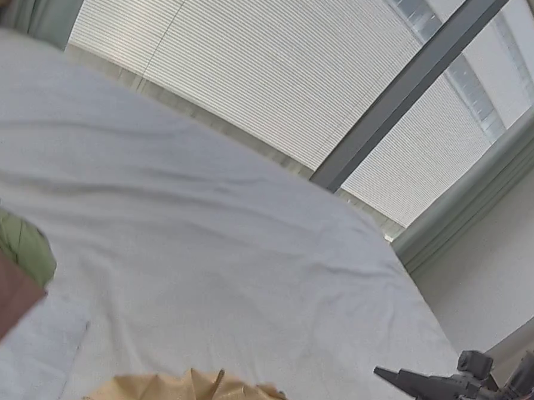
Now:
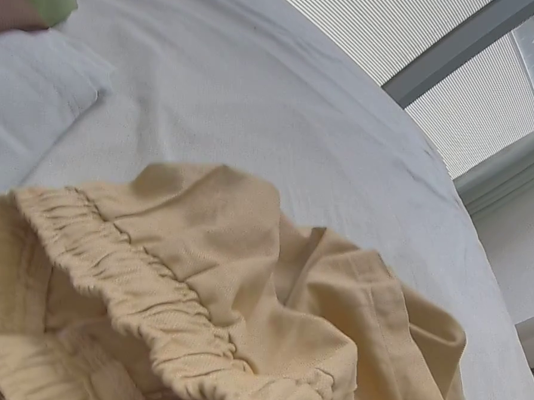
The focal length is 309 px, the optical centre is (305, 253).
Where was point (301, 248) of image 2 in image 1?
[210, 389]
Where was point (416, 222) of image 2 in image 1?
[328, 318]
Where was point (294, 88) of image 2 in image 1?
[212, 246]
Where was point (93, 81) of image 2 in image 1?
[81, 321]
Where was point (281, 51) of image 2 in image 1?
[201, 209]
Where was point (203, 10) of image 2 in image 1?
[136, 204]
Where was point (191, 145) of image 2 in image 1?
[142, 337]
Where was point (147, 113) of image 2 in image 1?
[113, 324]
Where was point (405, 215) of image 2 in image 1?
[316, 317]
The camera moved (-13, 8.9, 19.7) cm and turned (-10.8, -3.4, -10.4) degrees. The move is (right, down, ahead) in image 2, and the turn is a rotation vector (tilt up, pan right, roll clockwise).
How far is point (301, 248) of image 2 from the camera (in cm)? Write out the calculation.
In image 1: (210, 389)
Lens distortion: too large to triangulate
Depth by eye ≈ 21.2 cm
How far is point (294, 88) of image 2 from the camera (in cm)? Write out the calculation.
In image 1: (212, 246)
Lens distortion: too large to triangulate
Depth by eye ≈ 45.6 cm
